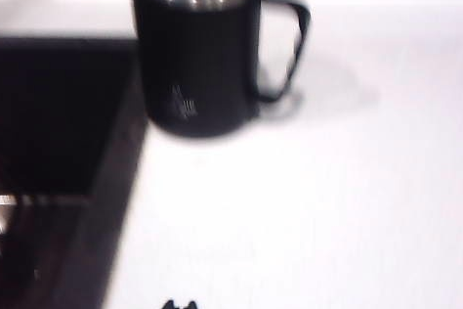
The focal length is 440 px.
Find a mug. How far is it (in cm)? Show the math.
Pixel: (197, 45)
Endpoints: (139, 52), (308, 31)
Size in the image = sqrt((308 - 139)**2 + (52 - 31)**2) = 170 px
True size ~ 10.7 cm
Distance = focal length * true size / size in the image = 440 * 10.7 / 170 = 27.7 cm
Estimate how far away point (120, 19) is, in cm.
47.1
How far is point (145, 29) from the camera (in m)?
0.268
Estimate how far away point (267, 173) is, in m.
0.287
